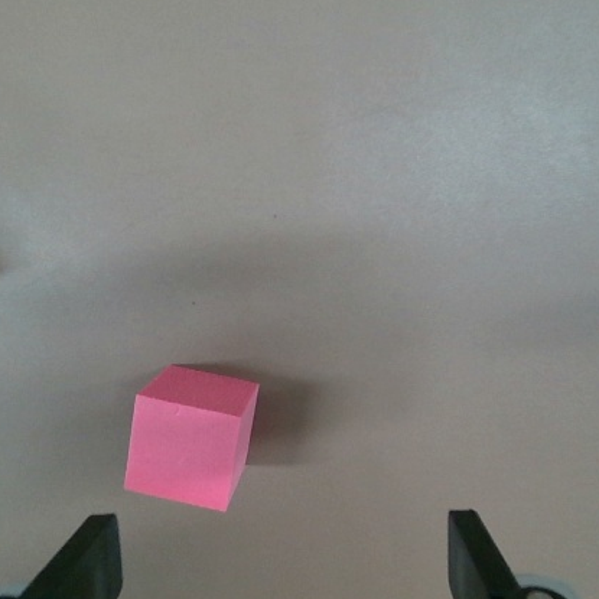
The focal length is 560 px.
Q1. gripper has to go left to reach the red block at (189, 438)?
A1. yep

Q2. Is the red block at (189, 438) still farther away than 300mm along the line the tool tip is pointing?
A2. nope

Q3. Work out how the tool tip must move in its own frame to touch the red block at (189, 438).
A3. 62mm to the left, 26mm down and 147mm forward

